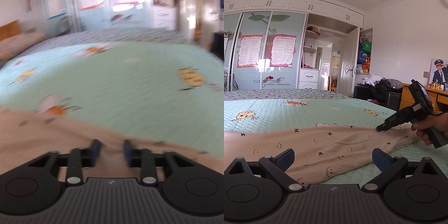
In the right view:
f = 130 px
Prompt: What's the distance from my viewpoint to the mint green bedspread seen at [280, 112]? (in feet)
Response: Its depth is about 1.6 ft.

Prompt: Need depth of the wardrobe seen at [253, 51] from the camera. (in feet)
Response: Approximately 6.0 ft.

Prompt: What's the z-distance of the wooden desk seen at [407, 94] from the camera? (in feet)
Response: Its depth is about 3.9 ft.

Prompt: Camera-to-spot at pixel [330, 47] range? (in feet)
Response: The depth is 15.0 ft.

